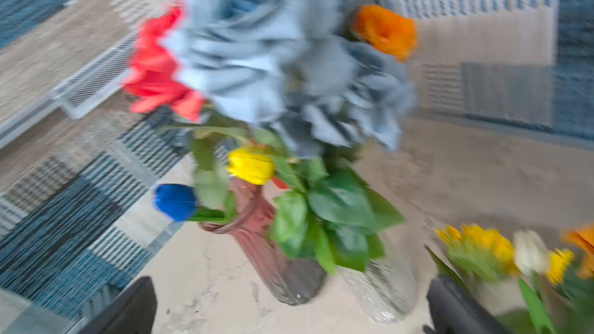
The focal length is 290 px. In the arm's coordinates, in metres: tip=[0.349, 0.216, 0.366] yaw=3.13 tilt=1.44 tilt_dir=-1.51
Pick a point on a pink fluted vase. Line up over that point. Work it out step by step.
Pink fluted vase: pixel (292, 278)
Where the gripper would land: below the picture
Error right in the picture ~ -0.142 m
Error up in the picture ~ 0.189 m
Picture right, in the arm's axes = (cos(yaw), sin(yaw)) = (cos(3.13), sin(3.13)) = (-1.000, 0.012)
Picture up, in the arm's axes = (-sin(yaw), cos(yaw)) = (-0.012, -1.000)
Move = error right * picture right + error up * picture up = -0.142 * (-1.000, 0.012) + 0.189 * (-0.012, -1.000) = (0.140, -0.191) m
New position = tip + move = (0.349, 0.216) + (0.140, -0.191) = (0.489, 0.025) m
Distance to move = sqrt(0.140**2 + (-0.191)**2) = 0.237 m
Lined up before moving (within 0.02 m)? 0.237 >= 0.02, so no
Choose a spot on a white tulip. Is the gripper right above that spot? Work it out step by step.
White tulip: pixel (531, 249)
Where the gripper would land: below the picture
Error right in the picture ~ 0.153 m
Error up in the picture ~ 0.150 m
Picture right, in the arm's axes = (cos(yaw), sin(yaw)) = (cos(3.13), sin(3.13)) = (-1.000, 0.012)
Picture up, in the arm's axes = (-sin(yaw), cos(yaw)) = (-0.012, -1.000)
Move = error right * picture right + error up * picture up = 0.153 * (-1.000, 0.012) + 0.150 * (-0.012, -1.000) = (-0.155, -0.148) m
New position = tip + move = (0.349, 0.216) + (-0.155, -0.148) = (0.194, 0.068) m
Distance to move = sqrt((-0.155)**2 + (-0.148)**2) = 0.214 m
Lined up (within 0.02 m)? 0.214 >= 0.02, so no
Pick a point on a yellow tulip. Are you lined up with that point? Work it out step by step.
Yellow tulip: pixel (252, 167)
Where the gripper would land: below the picture
Error right in the picture ~ -0.075 m
Error up in the picture ~ 0.159 m
Picture right, in the arm's axes = (cos(yaw), sin(yaw)) = (cos(3.13), sin(3.13)) = (-1.000, 0.012)
Picture up, in the arm's axes = (-sin(yaw), cos(yaw)) = (-0.012, -1.000)
Move = error right * picture right + error up * picture up = -0.075 * (-1.000, 0.012) + 0.159 * (-0.012, -1.000) = (0.073, -0.160) m
New position = tip + move = (0.349, 0.216) + (0.073, -0.160) = (0.422, 0.056) m
Distance to move = sqrt(0.073**2 + (-0.160)**2) = 0.176 m
Lined up (within 0.02 m)? 0.176 >= 0.02, so no
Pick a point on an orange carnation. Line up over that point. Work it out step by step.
Orange carnation: pixel (387, 30)
Where the gripper would land: below the picture
Error right in the picture ~ 0.081 m
Error up in the picture ~ 0.207 m
Picture right, in the arm's axes = (cos(yaw), sin(yaw)) = (cos(3.13), sin(3.13)) = (-1.000, 0.012)
Picture up, in the arm's axes = (-sin(yaw), cos(yaw)) = (-0.012, -1.000)
Move = error right * picture right + error up * picture up = 0.081 * (-1.000, 0.012) + 0.207 * (-0.012, -1.000) = (-0.083, -0.206) m
New position = tip + move = (0.349, 0.216) + (-0.083, -0.206) = (0.266, 0.010) m
Distance to move = sqrt((-0.083)**2 + (-0.206)**2) = 0.222 m
Lined up before moving (within 0.02 m)? 0.222 >= 0.02, so no
